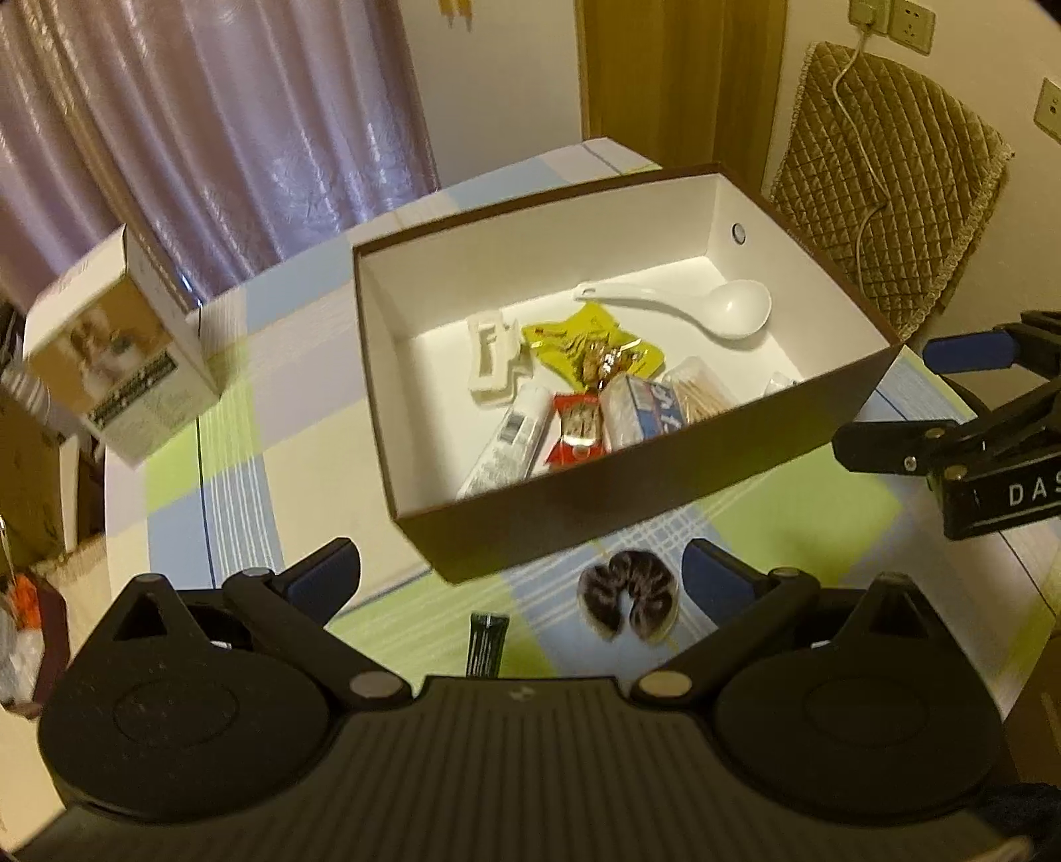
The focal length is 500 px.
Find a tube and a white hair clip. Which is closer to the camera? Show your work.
Tube: at (510, 445), depth ~ 35.0 cm
White hair clip: at (487, 359), depth ~ 40.4 cm
Comparison: 35.0 < 40.4
Closer to the camera: tube
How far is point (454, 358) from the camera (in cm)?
43.9
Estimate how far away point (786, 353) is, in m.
0.40
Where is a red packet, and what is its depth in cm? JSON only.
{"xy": [577, 428], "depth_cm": 35.4}
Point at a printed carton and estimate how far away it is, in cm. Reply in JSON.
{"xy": [119, 372], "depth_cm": 33.7}
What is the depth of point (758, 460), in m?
0.32
